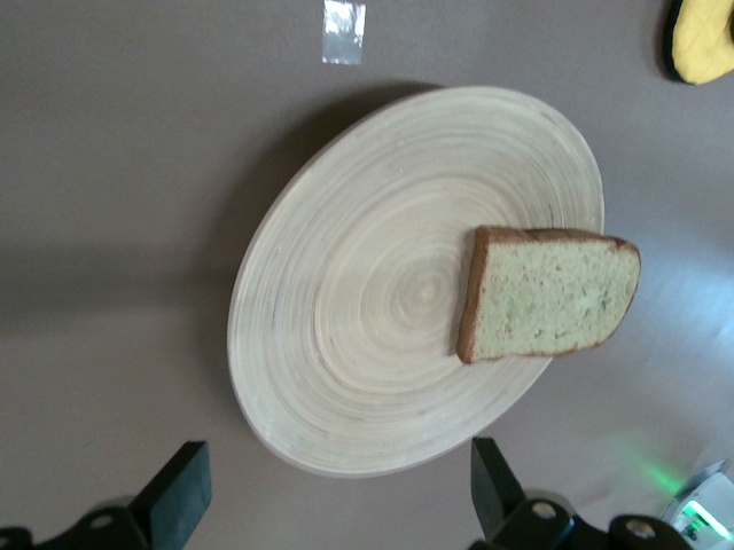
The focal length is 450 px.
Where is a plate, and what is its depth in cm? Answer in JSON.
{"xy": [379, 311], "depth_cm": 31.7}
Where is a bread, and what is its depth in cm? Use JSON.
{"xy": [549, 296], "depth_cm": 34.2}
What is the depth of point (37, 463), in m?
0.273
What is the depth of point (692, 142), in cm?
42.4
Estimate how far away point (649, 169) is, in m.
0.414
